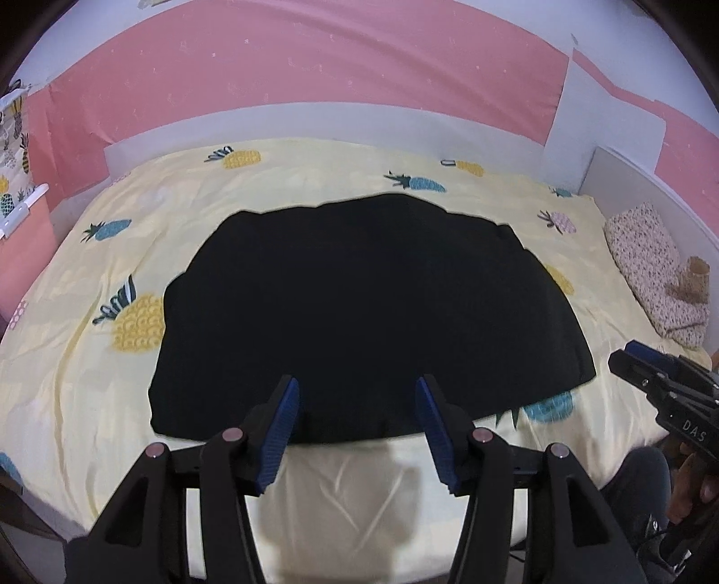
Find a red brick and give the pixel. I don't see any red brick in this image.
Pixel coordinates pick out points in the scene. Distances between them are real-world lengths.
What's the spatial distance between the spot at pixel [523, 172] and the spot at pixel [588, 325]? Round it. 79 cm
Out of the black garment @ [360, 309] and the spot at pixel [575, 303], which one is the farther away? the spot at pixel [575, 303]
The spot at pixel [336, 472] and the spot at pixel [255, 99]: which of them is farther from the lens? the spot at pixel [255, 99]
